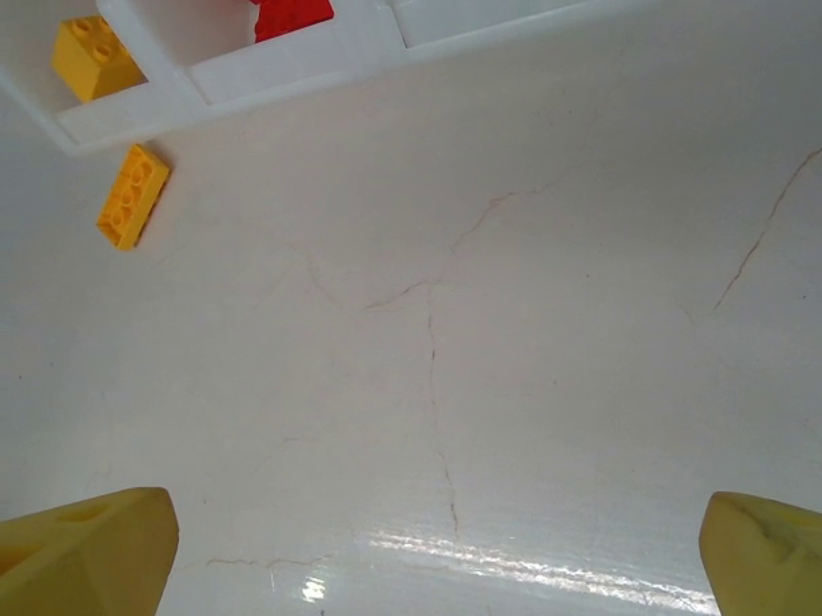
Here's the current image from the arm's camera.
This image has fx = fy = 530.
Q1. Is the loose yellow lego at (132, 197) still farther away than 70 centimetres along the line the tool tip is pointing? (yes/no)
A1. no

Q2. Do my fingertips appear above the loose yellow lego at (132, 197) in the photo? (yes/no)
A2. No.

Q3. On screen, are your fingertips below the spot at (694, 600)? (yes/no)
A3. No.

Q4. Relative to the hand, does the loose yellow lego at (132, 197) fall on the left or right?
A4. It's left for the loose yellow lego at (132, 197).

